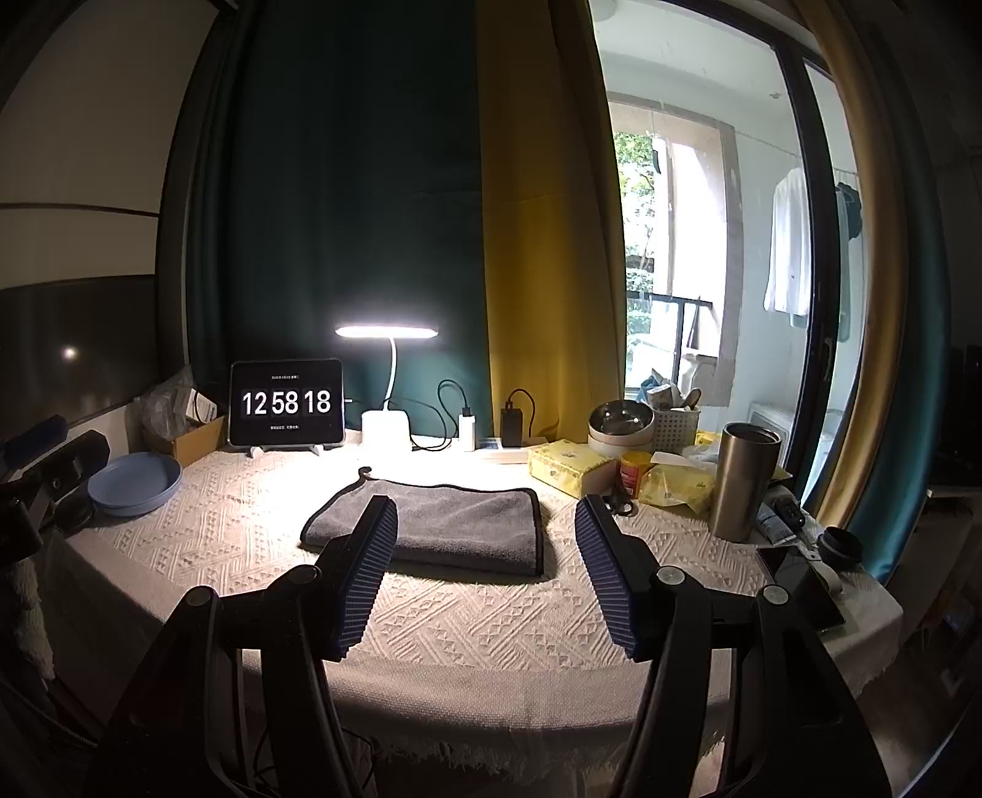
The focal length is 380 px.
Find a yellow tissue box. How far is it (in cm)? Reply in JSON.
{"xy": [571, 466], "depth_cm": 56.1}
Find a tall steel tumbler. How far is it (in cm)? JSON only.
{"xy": [748, 447], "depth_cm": 38.2}
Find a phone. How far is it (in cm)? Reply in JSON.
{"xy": [785, 563], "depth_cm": 32.8}
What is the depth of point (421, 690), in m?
0.24
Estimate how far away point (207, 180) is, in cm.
54.3
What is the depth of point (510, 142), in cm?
58.1
